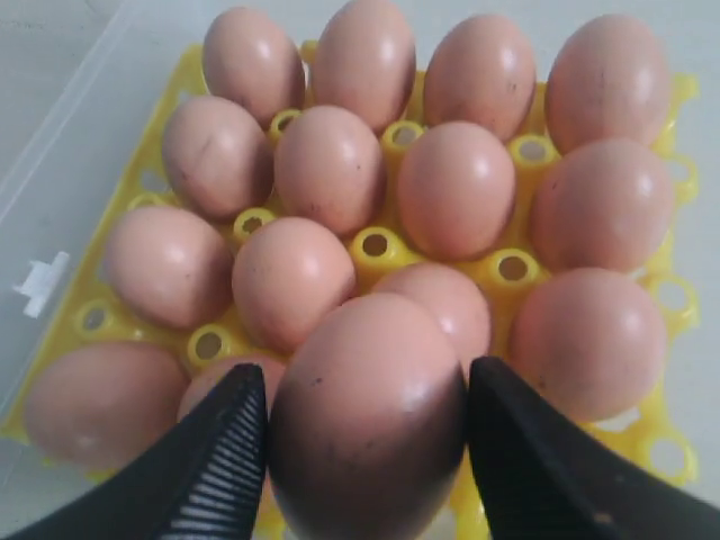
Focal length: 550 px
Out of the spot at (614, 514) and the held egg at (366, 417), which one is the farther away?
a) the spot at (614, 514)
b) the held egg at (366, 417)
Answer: b)
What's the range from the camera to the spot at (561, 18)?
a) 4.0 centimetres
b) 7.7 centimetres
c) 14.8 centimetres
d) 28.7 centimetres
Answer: d)
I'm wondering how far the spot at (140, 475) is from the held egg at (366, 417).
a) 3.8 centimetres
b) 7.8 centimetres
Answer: a)
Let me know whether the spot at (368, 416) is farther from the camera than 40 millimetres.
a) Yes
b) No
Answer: a)
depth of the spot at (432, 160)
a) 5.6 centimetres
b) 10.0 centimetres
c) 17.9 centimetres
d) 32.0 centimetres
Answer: c)
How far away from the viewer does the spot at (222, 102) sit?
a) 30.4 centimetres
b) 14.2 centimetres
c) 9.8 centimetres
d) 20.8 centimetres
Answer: d)
